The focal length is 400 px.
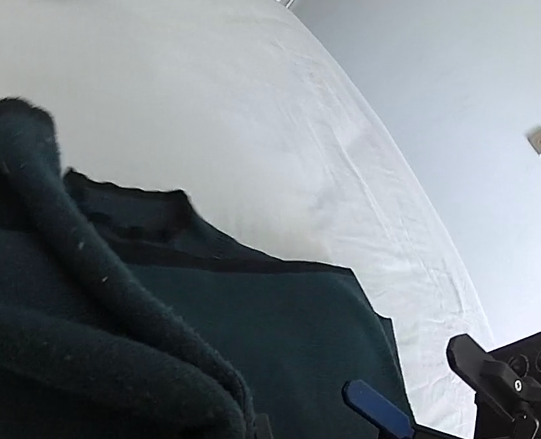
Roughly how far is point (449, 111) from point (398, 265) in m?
1.357

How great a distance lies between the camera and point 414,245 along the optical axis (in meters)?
0.607

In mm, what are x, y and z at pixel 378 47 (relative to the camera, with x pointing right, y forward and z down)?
(589, 1949, -953)

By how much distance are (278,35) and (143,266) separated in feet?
2.751

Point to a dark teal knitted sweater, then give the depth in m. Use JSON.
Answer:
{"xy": [289, 338], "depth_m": 0.284}

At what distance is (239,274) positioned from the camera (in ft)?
0.964

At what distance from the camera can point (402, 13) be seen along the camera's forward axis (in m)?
1.857

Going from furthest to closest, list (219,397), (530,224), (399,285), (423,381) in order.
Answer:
(530,224), (399,285), (423,381), (219,397)

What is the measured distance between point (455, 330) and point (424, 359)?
0.446 feet

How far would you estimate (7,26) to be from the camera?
33.1 centimetres

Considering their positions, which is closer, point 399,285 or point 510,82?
point 399,285

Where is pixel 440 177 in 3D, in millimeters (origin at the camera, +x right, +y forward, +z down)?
(721, 1587, -210)

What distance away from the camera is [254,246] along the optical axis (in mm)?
353

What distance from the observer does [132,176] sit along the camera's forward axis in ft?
1.011

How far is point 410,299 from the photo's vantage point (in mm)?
496

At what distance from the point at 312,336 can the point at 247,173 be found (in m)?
0.191

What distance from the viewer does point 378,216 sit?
0.581 m

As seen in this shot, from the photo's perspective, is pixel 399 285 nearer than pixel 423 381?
No
